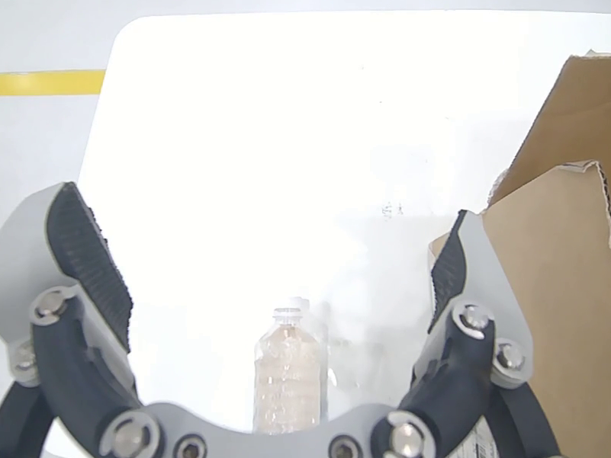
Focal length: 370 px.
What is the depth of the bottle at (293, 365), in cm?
38.1
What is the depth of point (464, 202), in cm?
41.0
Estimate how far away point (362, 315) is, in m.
0.395
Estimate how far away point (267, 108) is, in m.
0.477
